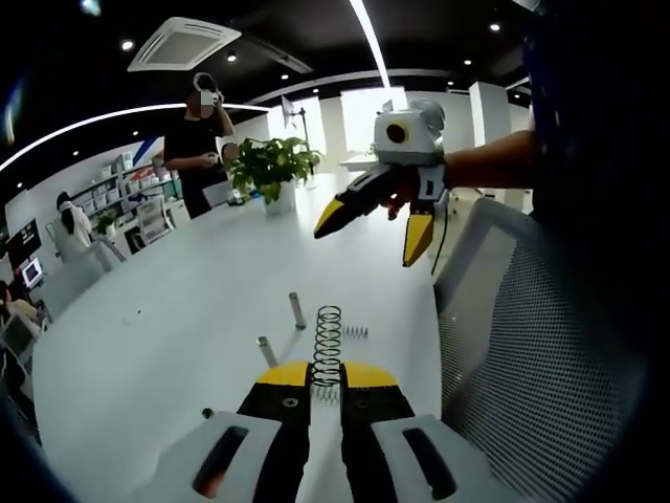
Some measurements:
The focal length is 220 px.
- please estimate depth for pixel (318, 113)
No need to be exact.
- about 452 cm
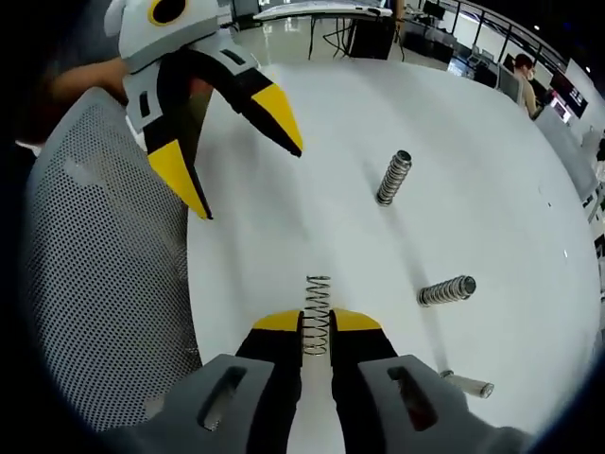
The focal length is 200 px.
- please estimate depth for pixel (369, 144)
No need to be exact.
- about 21 cm
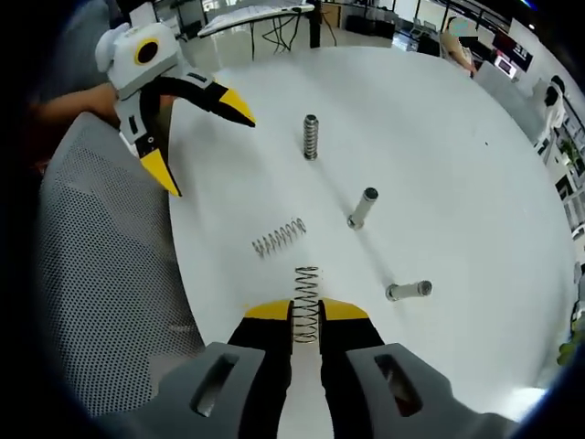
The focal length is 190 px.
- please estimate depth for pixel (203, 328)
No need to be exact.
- about 15 cm
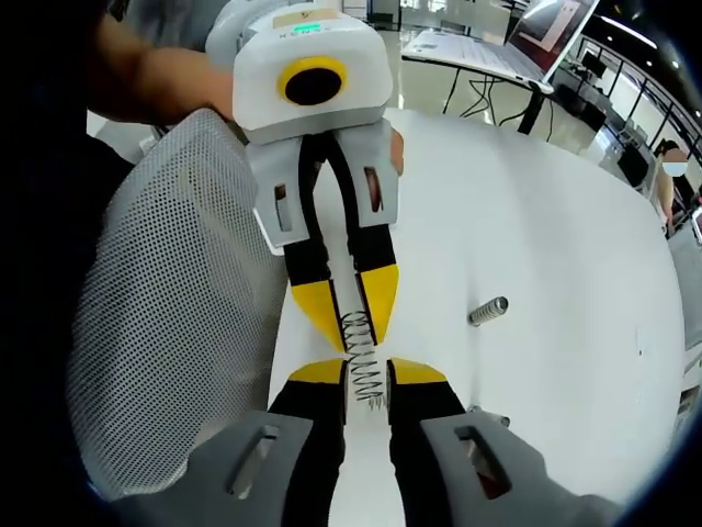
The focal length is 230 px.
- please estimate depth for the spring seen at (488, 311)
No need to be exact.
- about 17 cm
